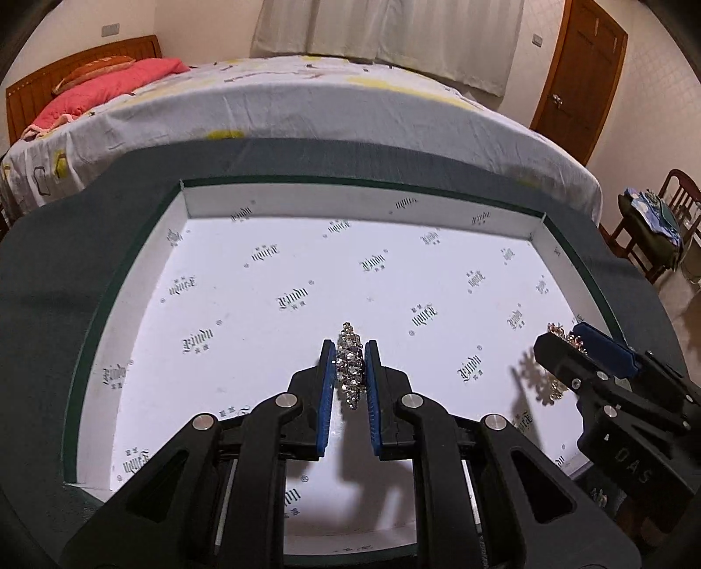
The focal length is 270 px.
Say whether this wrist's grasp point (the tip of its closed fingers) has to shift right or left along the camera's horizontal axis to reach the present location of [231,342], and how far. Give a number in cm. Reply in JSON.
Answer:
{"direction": "left", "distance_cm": 6.1}

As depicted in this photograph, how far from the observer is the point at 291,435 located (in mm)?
67

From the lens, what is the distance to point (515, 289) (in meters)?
0.181

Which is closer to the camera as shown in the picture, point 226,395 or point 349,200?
point 226,395

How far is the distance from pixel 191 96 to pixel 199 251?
0.400 metres

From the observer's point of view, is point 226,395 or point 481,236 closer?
point 226,395

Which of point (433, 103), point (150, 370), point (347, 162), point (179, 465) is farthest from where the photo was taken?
point (433, 103)

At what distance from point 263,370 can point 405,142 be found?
1.328 feet

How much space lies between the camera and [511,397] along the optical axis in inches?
4.88

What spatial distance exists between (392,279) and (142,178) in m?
0.317

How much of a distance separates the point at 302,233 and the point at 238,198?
57mm

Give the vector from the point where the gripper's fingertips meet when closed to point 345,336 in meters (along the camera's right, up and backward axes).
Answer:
(-0.002, 0.008, -0.004)

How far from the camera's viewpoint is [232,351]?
4.89 inches

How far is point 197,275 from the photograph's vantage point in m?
0.151

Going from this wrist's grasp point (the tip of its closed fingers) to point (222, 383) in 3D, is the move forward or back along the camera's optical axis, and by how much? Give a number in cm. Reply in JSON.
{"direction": "back", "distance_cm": 1.8}

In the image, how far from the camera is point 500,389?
0.127 meters

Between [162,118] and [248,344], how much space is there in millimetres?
504

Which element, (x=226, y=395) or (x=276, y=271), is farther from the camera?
(x=276, y=271)

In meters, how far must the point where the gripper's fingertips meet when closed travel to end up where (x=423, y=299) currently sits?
0.061

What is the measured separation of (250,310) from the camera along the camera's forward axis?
0.463 feet

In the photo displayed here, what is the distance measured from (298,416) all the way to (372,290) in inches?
3.90

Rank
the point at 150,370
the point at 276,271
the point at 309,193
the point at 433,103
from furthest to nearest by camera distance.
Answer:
the point at 433,103
the point at 309,193
the point at 276,271
the point at 150,370

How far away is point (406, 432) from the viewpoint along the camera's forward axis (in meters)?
0.069

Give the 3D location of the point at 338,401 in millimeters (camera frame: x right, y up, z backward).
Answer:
(-6, -55, -116)

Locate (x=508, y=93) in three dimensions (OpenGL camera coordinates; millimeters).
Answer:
(1126, 1353, -1318)

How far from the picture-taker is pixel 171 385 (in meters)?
0.105

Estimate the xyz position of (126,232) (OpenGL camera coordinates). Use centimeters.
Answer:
(-19.2, 4.3, -16.9)
